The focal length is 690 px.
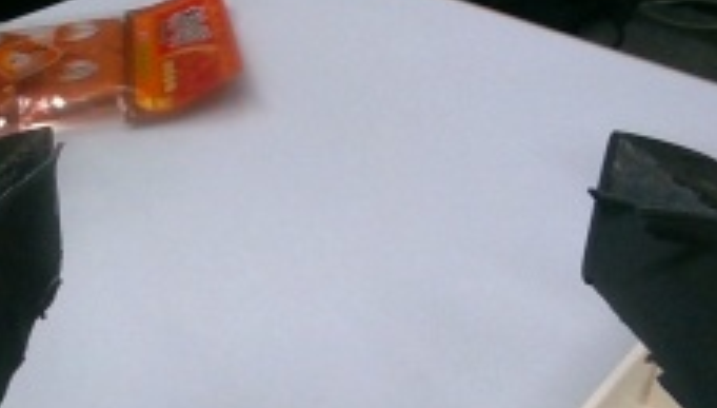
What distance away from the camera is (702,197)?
8.1 centimetres

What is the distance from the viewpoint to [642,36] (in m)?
1.900

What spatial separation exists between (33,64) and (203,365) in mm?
304

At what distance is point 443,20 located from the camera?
57.9 cm

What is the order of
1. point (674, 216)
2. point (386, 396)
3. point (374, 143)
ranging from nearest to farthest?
point (674, 216) → point (386, 396) → point (374, 143)

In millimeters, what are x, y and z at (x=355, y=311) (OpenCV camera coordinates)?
(-3, 51, 338)

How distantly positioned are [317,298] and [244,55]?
26.3 cm

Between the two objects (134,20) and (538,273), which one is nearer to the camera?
(538,273)

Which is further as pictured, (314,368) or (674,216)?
(314,368)

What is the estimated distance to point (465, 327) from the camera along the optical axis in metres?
0.334

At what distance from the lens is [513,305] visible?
34.4 cm

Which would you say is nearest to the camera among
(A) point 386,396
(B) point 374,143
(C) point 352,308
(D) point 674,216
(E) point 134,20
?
(D) point 674,216

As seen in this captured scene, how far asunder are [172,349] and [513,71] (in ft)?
1.063

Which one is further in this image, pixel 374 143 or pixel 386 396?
pixel 374 143

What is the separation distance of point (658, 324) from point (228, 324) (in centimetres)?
26.3

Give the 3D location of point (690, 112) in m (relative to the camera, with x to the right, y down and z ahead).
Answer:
(0.210, -0.060, 0.473)

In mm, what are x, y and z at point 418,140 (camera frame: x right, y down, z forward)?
(37, -41, 446)

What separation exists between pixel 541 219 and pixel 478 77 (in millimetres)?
155

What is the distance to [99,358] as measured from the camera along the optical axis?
1.022 ft

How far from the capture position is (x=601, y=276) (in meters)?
0.100

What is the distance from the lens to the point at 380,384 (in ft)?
1.011

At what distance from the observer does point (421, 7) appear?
1.975 feet
